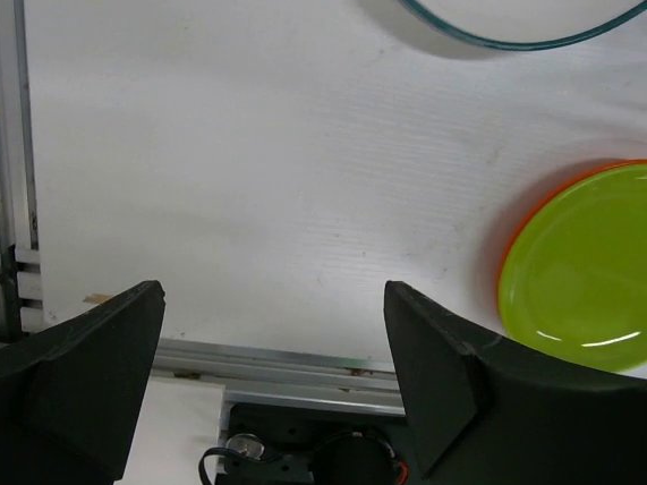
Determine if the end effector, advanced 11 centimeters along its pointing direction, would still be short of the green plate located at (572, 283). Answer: no
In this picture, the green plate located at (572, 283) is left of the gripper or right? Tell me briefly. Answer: Right!
